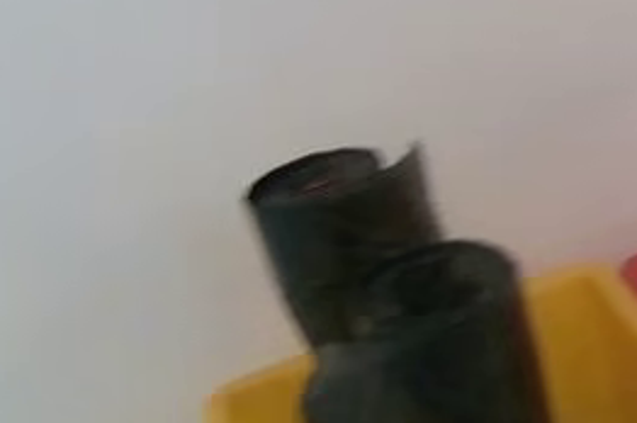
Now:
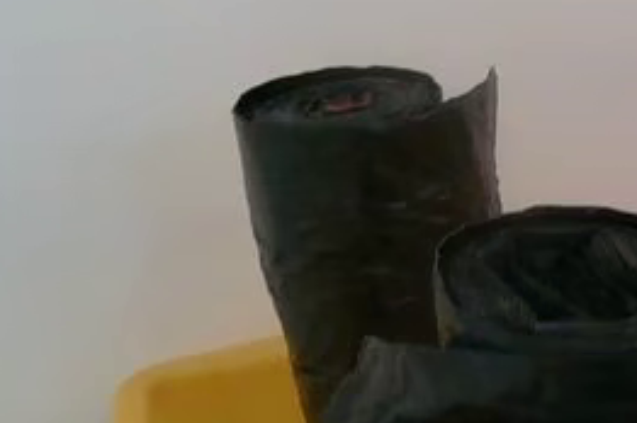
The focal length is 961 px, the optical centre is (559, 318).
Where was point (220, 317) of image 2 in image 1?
[275, 330]
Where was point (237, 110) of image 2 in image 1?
[248, 198]
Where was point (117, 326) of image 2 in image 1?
[197, 357]
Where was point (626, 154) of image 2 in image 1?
[561, 168]
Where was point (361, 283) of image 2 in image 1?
[345, 304]
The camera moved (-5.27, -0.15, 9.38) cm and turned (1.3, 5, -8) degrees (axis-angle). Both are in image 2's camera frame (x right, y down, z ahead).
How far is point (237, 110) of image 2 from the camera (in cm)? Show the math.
Same point in image 1: (248, 198)
Lens distortion: small
Without the rotation = (248, 198) rotated by (-1.3, -5, 8) degrees = (173, 167)
Disparity in x = 173 - 237 = -64 px
Pixels from centre = 173 - 559 = -386 px
Depth = (focal length * move right - pixels from centre * move ahead) / disparity = (961 * (-5.27) - (-386) * 9.38) / (-64) = (-5064.47 - (-3620.68)) / (-64) = -1443.79 / (-64) = 22.6 cm
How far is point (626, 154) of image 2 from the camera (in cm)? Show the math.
Same point in image 1: (561, 168)
Lens distortion: small
Without the rotation = (561, 168) rotated by (-1.3, -5, 8) degrees = (497, 186)
Disparity in x = 497 - 626 = -129 px
Pixels from centre = 497 - 559 = -62 px
Depth = (focal length * move right - pixels from centre * move ahead) / disparity = (961 * (-5.27) - (-62) * 9.38) / (-129) = (-5064.47 - (-581.56)) / (-129) = -4482.91 / (-129) = 34.8 cm
